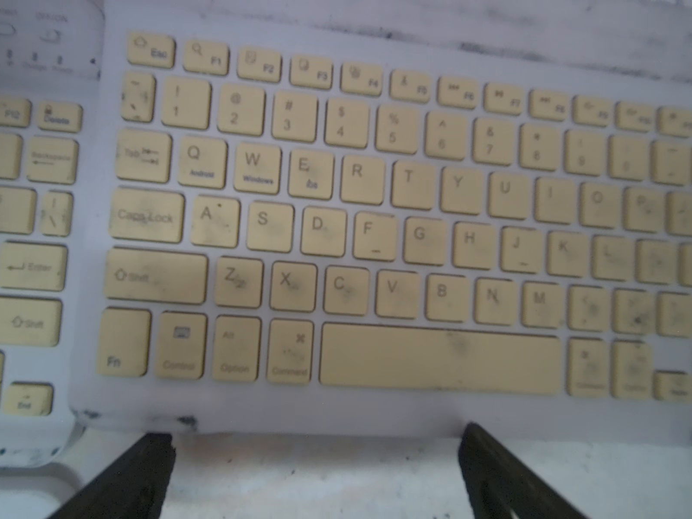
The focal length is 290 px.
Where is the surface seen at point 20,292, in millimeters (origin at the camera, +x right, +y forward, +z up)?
(-105, 82, -10)

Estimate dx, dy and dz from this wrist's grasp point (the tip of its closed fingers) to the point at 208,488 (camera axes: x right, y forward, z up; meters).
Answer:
(-0.038, 0.001, -0.020)

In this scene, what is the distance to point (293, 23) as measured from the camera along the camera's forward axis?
0.099m

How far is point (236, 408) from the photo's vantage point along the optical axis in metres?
0.084

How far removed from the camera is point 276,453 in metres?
0.099

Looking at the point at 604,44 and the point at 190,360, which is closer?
the point at 190,360

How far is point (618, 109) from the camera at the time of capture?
4.70 inches

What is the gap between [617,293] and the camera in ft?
0.363

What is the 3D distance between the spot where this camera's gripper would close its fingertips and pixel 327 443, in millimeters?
14

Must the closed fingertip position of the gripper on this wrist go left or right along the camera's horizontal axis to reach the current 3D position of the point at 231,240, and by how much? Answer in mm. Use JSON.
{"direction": "left", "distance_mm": 26}

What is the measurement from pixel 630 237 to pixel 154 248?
162mm

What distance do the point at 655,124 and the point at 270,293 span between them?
0.151 m

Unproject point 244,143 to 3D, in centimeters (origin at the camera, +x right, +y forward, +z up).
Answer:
(-3.3, 9.1, 3.4)

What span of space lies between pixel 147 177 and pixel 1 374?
0.076m

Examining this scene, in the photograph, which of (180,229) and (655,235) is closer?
(180,229)

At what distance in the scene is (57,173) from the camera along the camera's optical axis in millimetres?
86

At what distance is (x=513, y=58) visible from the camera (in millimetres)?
114

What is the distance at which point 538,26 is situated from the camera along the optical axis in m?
0.118

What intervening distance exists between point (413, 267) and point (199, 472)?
0.099m

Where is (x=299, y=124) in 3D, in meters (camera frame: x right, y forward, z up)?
(-0.016, 0.095, 0.041)

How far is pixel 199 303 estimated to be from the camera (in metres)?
0.084

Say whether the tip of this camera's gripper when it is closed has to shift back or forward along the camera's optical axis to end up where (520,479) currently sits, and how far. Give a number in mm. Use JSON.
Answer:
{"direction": "back", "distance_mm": 21}

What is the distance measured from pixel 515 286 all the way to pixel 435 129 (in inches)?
2.21

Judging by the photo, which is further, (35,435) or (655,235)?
(655,235)

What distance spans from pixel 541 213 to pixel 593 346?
4.5 cm
